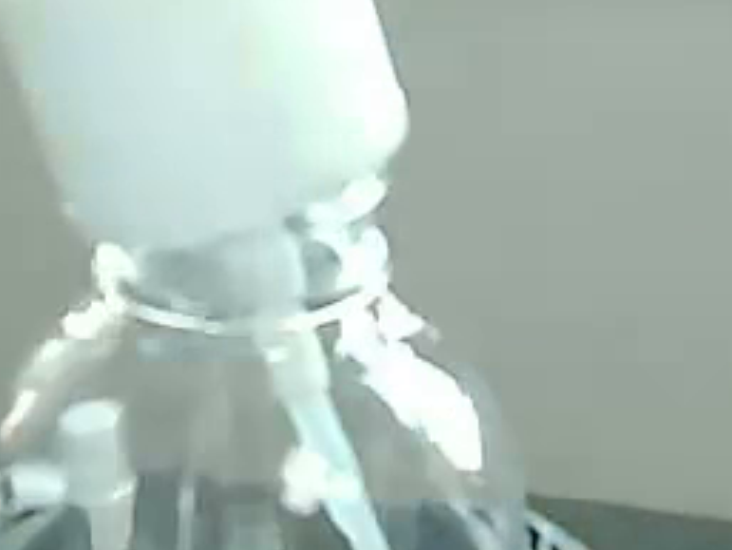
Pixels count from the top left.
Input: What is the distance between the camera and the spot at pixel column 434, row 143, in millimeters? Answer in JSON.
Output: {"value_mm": 473}
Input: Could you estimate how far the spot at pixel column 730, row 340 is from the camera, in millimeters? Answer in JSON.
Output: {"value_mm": 478}
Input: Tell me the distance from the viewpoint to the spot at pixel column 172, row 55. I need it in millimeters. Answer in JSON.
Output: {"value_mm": 86}
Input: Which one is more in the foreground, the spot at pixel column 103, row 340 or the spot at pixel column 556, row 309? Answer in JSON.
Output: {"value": "spot at pixel column 103, row 340"}
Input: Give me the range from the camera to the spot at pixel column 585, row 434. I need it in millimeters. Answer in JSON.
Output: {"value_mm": 504}
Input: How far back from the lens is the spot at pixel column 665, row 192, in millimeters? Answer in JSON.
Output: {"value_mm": 463}
